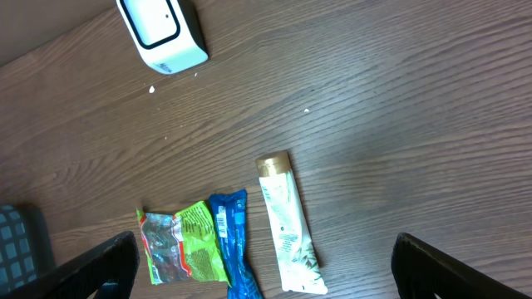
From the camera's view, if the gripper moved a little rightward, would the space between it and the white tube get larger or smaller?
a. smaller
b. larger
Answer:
a
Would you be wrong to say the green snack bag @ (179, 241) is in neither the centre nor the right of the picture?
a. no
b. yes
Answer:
a
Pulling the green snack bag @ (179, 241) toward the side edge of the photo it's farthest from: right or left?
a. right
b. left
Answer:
a
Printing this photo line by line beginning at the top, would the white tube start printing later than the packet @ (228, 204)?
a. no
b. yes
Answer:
b
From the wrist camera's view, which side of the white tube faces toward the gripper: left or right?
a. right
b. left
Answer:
b
